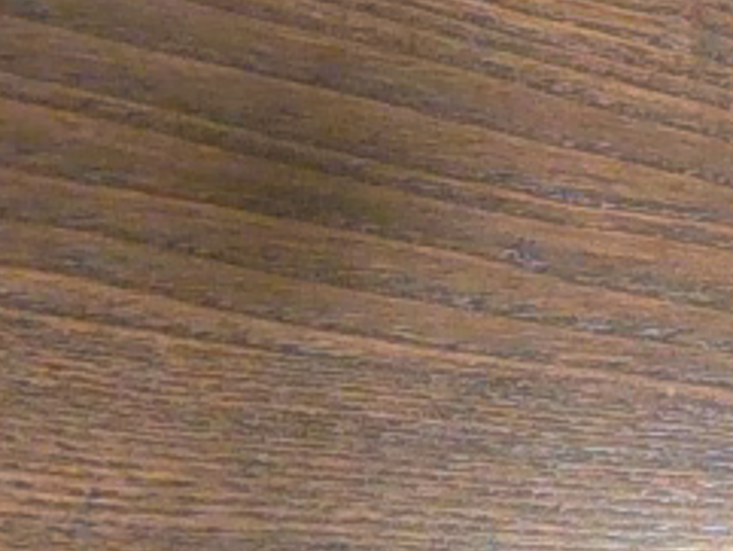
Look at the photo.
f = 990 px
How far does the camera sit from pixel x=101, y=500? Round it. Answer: 13 centimetres
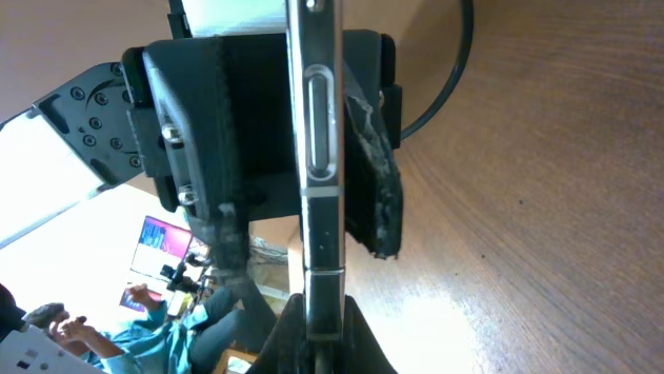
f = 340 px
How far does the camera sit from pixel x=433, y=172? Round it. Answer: 41 centimetres
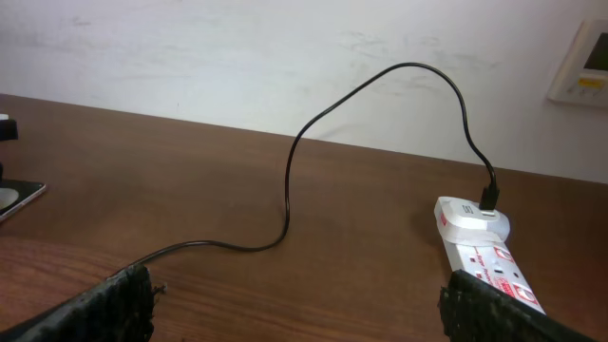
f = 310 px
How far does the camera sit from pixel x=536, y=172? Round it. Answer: 59 centimetres
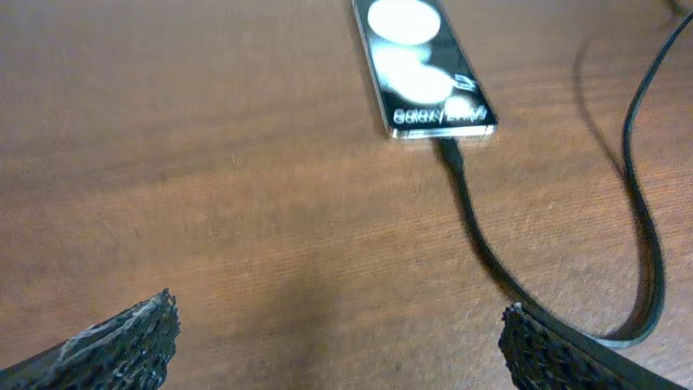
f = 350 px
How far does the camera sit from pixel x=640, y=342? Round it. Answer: 16 centimetres
